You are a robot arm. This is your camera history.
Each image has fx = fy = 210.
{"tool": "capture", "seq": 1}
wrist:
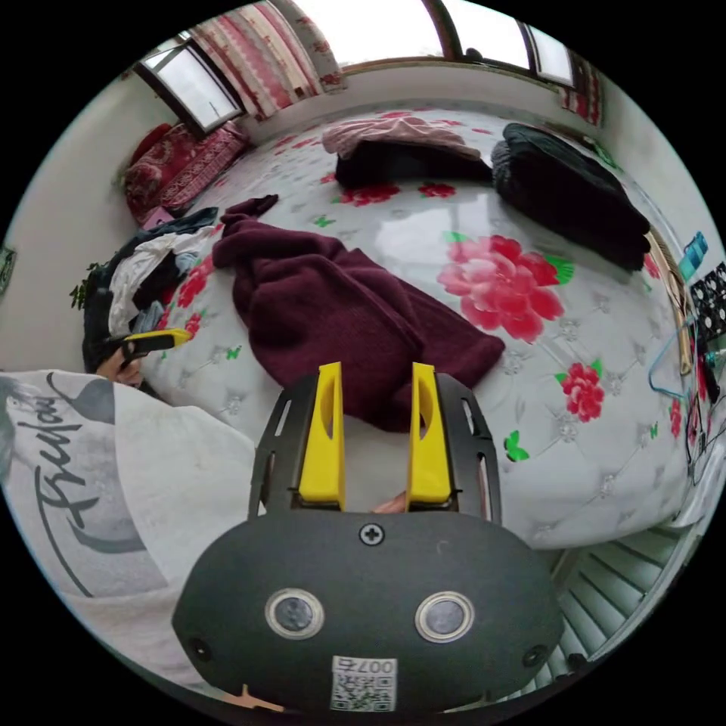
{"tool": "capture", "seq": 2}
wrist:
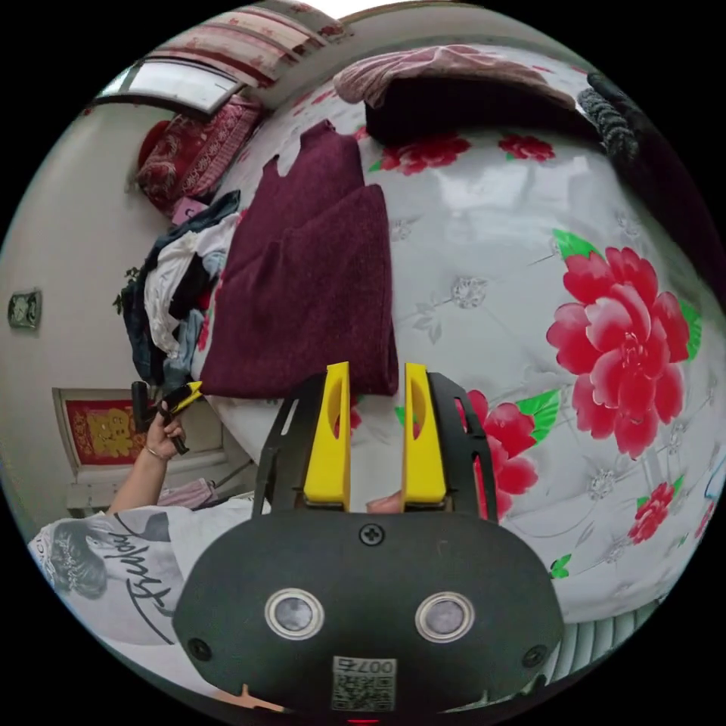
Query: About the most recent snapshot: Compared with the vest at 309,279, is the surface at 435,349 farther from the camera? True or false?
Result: false
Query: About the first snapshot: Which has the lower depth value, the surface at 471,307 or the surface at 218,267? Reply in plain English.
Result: Between the surface at 218,267 and the surface at 471,307, the nearer to the camera turns out to be the surface at 471,307.
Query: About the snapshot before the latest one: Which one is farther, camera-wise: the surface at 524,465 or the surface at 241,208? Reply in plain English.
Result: Of the surface at 524,465 and the surface at 241,208, the one sitting further away is the surface at 241,208.
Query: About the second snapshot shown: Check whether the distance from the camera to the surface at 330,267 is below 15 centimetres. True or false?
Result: false
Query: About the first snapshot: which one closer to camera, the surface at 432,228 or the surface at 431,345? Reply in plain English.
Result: Between the surface at 432,228 and the surface at 431,345, the one more in the foreground is the surface at 431,345.
